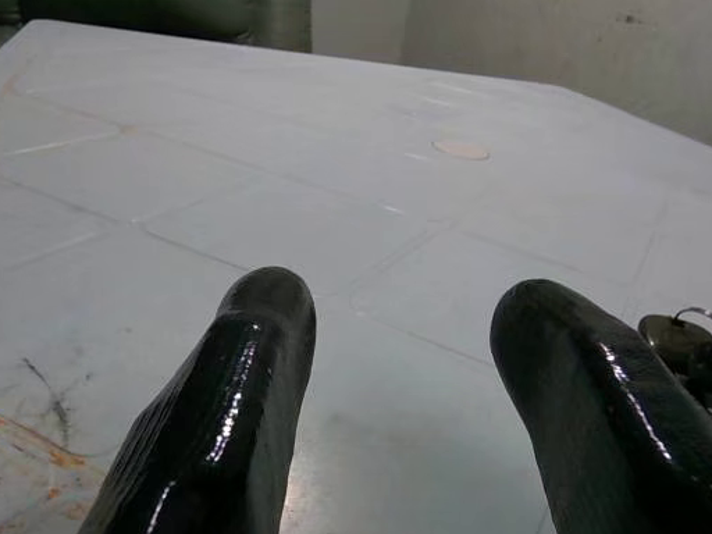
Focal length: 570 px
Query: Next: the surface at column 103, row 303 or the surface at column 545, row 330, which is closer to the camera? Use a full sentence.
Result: Between the surface at column 103, row 303 and the surface at column 545, row 330, the one closer to the camera is the surface at column 545, row 330.
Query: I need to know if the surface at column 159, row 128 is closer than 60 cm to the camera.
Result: Yes.
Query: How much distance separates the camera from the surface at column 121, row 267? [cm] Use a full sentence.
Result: As far as I can tell, the surface at column 121, row 267 is 24.2 cm from the camera.
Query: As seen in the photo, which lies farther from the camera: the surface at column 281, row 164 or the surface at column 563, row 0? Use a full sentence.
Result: As for the surface at column 281, row 164 and the surface at column 563, row 0, the farther away is the surface at column 563, row 0.
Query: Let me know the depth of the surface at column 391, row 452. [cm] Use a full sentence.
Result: From the lens, the surface at column 391, row 452 is about 17.6 cm away.
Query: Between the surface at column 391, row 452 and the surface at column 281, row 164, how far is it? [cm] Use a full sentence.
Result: The surface at column 391, row 452 lies at a distance from the surface at column 281, row 164 of about 24.4 cm.
